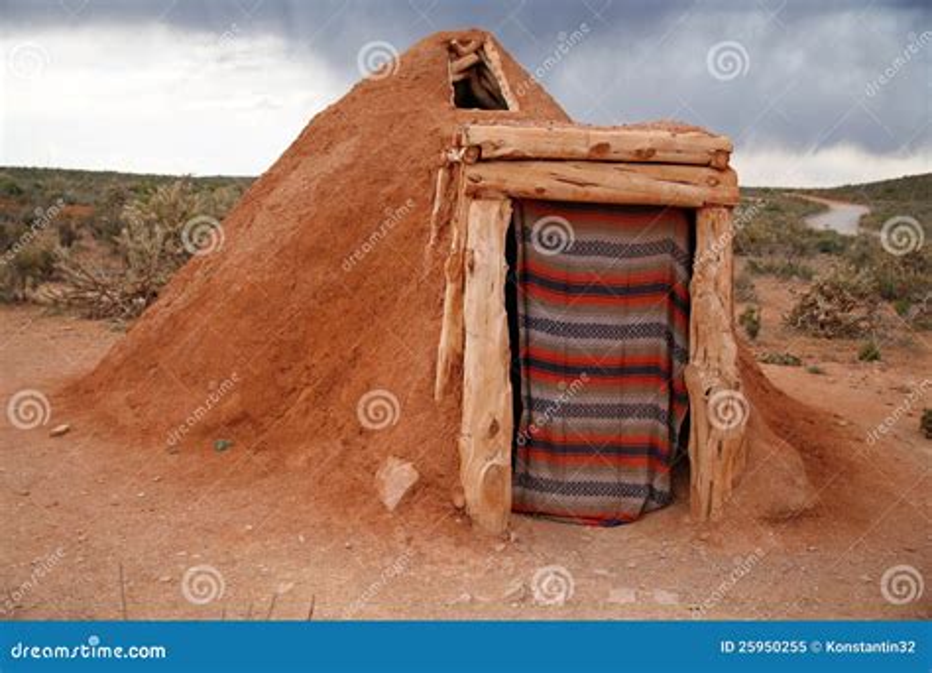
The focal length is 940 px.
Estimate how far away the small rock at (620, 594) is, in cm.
482.0
